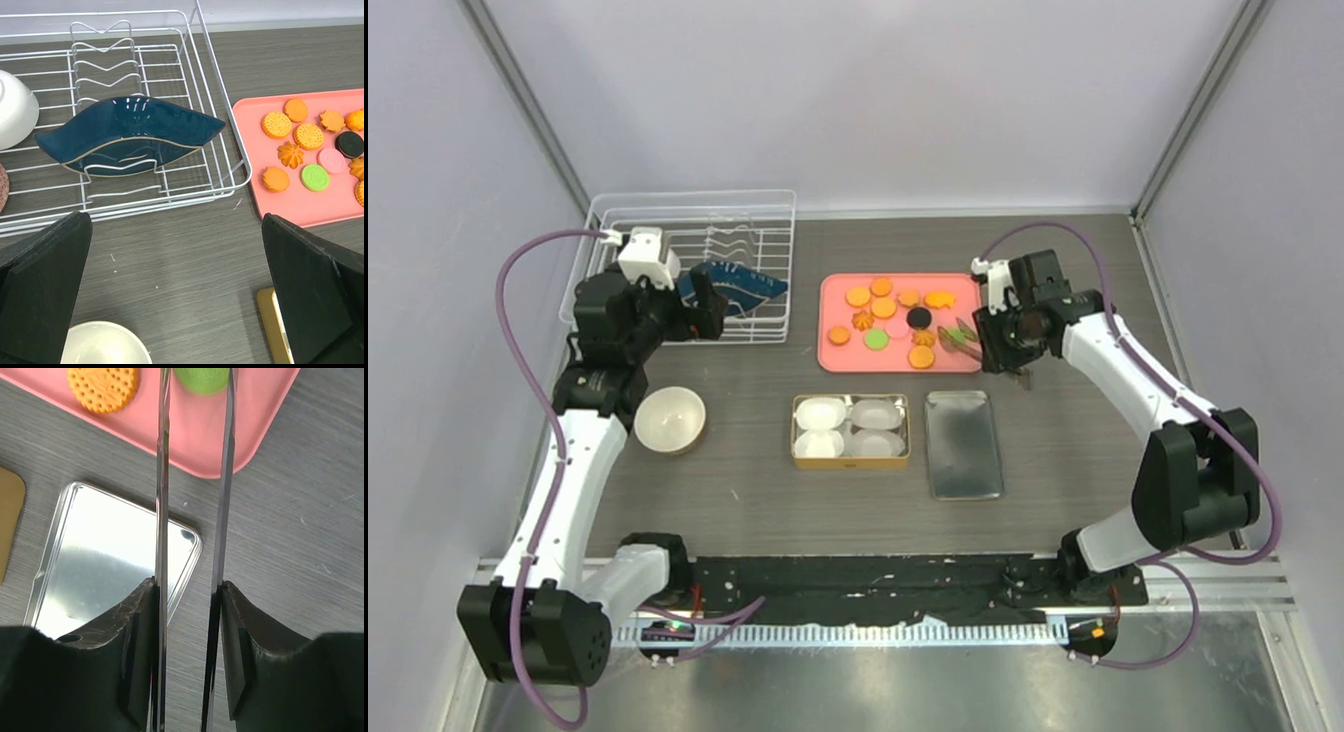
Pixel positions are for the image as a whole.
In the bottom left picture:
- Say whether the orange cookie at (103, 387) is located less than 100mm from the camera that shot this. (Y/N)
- N
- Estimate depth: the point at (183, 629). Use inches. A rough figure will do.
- 11in
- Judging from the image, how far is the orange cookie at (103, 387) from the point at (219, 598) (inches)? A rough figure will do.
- 6in
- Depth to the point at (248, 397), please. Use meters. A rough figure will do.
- 0.20m
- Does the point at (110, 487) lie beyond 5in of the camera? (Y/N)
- Y
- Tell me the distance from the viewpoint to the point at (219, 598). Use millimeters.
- 140mm
